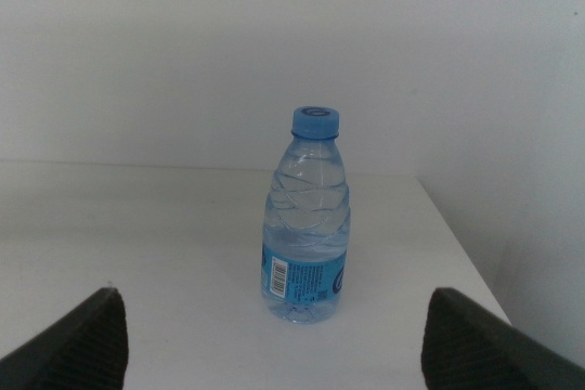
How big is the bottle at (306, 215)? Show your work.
Actual size: about 16.3 cm
Endpoints: (302, 322), (312, 107)
Apparent size = sqrt((312 - 302)^2 + (322 - 107)^2) = 215 px
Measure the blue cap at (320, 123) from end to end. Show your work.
Actual size: about 3.1 cm
Endpoints: (292, 120), (338, 125)
Apparent size = sqrt((338 - 292)^2 + (125 - 120)^2) = 46 px
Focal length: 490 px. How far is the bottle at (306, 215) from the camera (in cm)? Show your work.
Depth = focal length * actual size / apparent size = 490 * 16.3 / 215 = 37.1 cm
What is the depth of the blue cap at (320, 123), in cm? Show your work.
Depth = focal length * actual size / apparent size = 490 * 3.1 / 46 = 33.0 cm
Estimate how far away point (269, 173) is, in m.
0.638
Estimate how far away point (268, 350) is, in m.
0.353
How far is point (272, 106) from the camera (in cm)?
60.0
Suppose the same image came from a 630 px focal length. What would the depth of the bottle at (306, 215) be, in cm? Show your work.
Depth = focal length * actual size / apparent size = 630 * 16.3 / 215 = 47.8 cm
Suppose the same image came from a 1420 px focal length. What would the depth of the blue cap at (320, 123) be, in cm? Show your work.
Depth = focal length * actual size / apparent size = 1420 * 3.1 / 46 = 95.7 cm
